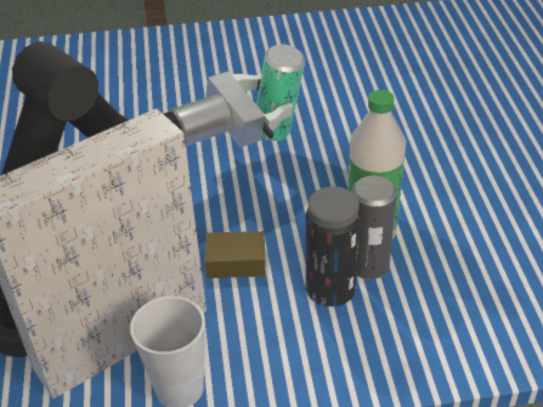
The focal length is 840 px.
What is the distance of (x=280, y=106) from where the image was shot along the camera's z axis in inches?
43.68

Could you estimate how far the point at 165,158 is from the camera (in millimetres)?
841

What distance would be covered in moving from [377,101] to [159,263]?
0.31m

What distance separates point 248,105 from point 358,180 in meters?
0.19

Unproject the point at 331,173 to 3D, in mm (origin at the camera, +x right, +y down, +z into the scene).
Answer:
(86, -44, 1205)

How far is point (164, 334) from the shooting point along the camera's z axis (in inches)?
36.19

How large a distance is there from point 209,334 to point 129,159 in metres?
0.28

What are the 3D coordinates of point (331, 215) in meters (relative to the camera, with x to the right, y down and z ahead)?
(0.066, 0.013, 0.924)

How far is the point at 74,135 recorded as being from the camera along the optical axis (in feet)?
4.22

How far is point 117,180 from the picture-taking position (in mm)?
817

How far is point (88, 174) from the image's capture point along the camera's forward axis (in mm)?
792

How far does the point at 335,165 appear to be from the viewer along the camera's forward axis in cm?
121.7

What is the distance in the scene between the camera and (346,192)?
0.95 meters

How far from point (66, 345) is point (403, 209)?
491mm

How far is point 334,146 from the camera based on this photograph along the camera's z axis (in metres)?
1.25

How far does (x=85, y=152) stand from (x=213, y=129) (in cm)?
28.0

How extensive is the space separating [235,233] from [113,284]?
0.22m

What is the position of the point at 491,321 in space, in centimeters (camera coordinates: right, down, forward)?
(26.5, 14.2, 99.7)
